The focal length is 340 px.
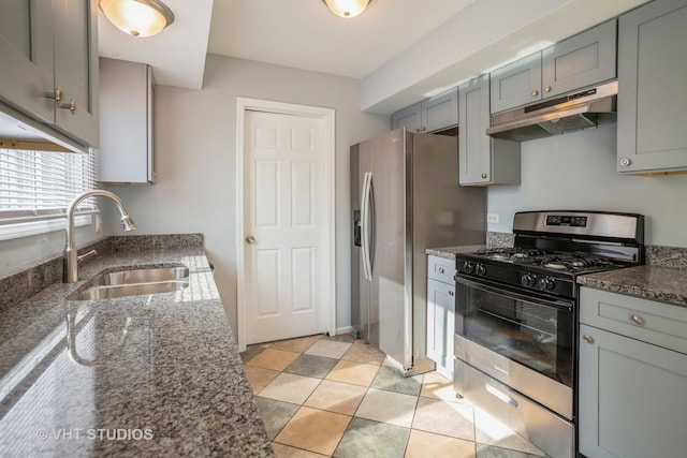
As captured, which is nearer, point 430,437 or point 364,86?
point 430,437

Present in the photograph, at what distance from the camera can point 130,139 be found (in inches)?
89.7

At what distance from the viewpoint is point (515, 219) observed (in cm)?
249

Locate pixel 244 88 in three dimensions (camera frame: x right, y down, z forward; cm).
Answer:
(-84, -120, 292)

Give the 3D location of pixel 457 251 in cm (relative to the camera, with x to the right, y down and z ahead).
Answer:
(80, 16, 240)

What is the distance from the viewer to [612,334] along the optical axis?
1.46 metres

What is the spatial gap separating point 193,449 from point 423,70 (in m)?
2.61

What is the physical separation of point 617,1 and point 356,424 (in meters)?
2.48

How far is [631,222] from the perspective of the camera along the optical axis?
1.85 meters

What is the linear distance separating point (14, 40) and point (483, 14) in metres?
2.16

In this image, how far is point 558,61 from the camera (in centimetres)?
194

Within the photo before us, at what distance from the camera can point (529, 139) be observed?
243cm

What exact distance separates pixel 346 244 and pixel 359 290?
464 millimetres

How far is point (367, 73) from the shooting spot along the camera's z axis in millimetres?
3195

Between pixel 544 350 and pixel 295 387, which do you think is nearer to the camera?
pixel 544 350

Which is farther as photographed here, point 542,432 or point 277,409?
point 277,409

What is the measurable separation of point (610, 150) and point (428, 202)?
1097mm

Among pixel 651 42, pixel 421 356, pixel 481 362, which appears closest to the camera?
pixel 651 42

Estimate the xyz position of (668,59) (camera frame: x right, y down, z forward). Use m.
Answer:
(1.44, -0.75, 1.53)

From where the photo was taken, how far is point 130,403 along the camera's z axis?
56 cm

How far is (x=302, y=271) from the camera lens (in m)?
3.25

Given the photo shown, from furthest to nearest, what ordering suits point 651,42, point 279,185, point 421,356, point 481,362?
point 279,185, point 421,356, point 481,362, point 651,42

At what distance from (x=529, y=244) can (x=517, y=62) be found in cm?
120
